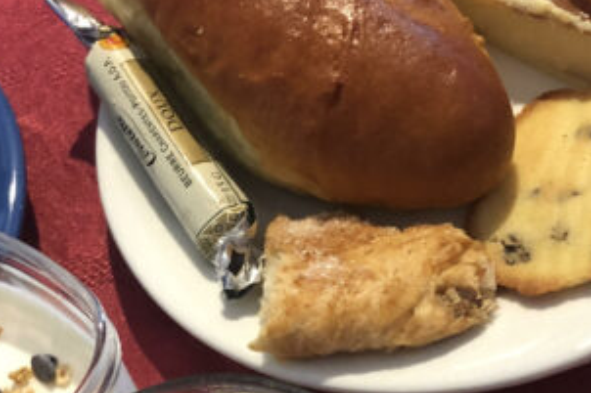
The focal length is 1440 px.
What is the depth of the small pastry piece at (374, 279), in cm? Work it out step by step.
Endpoints: (262, 284), (497, 284)
Real size ~ 5.9 cm
Size in the image = 497 - 262 = 235 px
Distance from the camera = focal length * real size / size in the image = 1440 * 5.9 / 235 = 36.2 cm
